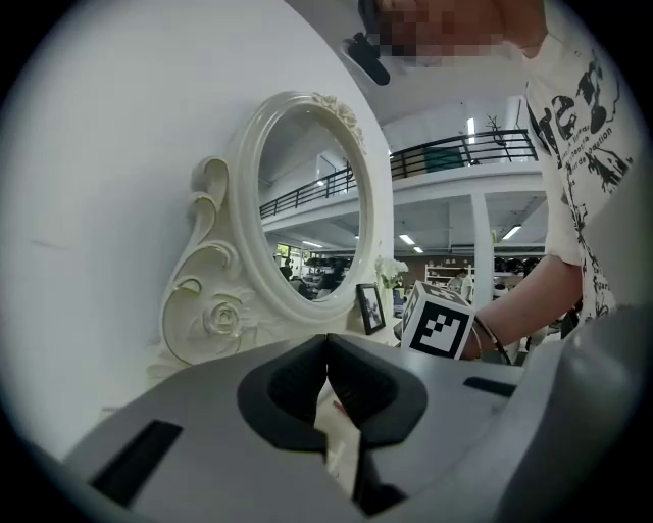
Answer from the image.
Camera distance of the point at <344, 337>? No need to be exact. About 10 cm.
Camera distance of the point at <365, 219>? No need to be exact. About 63 cm.
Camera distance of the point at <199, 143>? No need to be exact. About 19 cm.
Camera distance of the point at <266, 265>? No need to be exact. About 25 cm.
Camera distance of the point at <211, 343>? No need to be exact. About 19 cm.
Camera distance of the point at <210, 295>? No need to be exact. About 19 cm.
